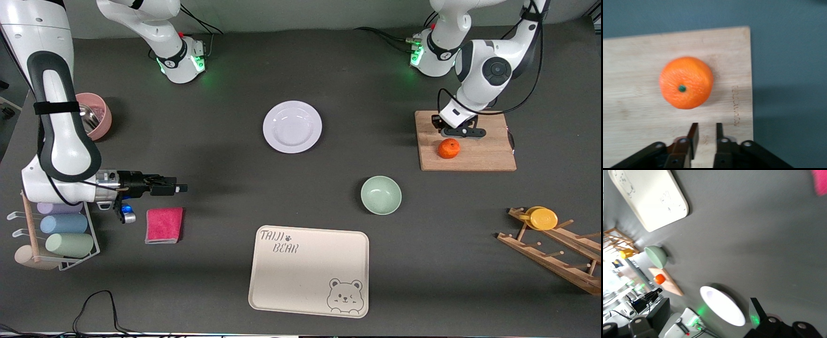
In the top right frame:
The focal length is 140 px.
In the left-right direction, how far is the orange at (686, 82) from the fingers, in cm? left by 2.3
